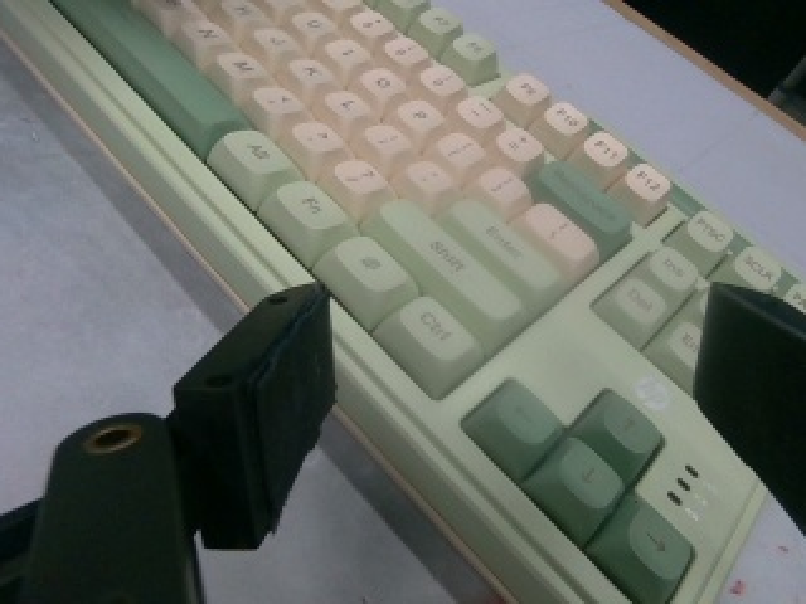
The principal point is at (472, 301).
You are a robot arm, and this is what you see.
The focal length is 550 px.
<question>Determine the vector, in centimetres, from the camera's origin to the Ctrl key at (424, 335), with components along x forward, y left, z up.</question>
<answer>(13.0, 1.1, -0.8)</answer>
<question>Hey, could you tell me where the green space bar sits relative to the gripper camera? Give me x, y, z in centimetres, with the axes defined as x forward, y left, z up.</question>
<answer>(15.8, 9.4, 7.0)</answer>
